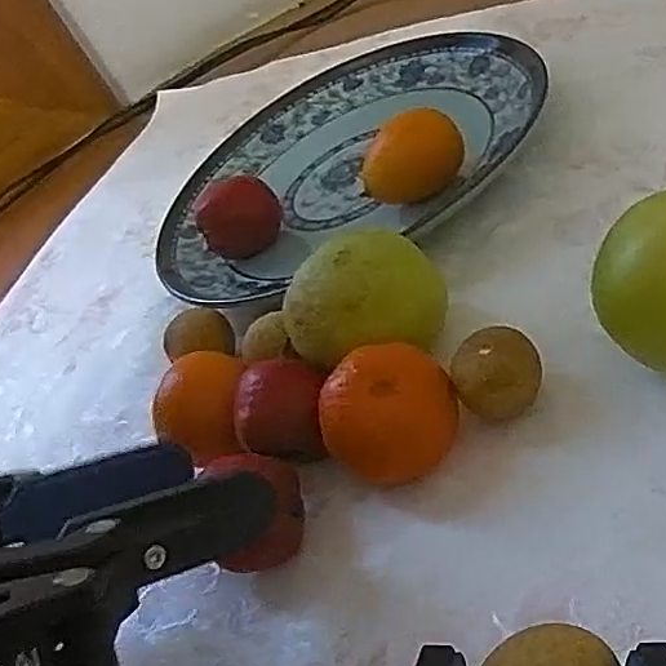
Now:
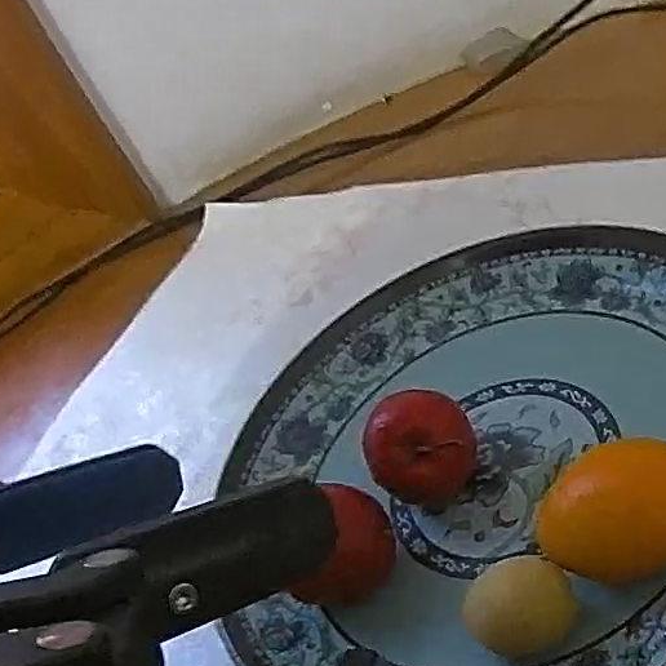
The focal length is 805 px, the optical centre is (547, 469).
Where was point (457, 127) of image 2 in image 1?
[352, 14]
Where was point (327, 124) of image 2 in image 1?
[254, 28]
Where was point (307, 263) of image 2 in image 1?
[233, 112]
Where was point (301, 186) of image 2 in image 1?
[230, 69]
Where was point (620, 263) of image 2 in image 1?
[440, 57]
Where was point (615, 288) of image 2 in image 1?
[436, 71]
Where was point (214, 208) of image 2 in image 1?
[164, 95]
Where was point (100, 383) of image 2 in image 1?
[79, 215]
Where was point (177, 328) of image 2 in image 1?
[139, 167]
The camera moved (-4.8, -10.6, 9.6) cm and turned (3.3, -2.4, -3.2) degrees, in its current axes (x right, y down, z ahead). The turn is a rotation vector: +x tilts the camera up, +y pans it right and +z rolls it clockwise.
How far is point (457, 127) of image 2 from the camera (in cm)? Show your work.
Match in image 1: (352, 14)
Lens distortion: too large to triangulate
Estimated depth ≈ 39.5 cm
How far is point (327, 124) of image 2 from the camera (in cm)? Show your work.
Match in image 1: (254, 28)
Lens distortion: too large to triangulate
Estimated depth ≈ 45.9 cm
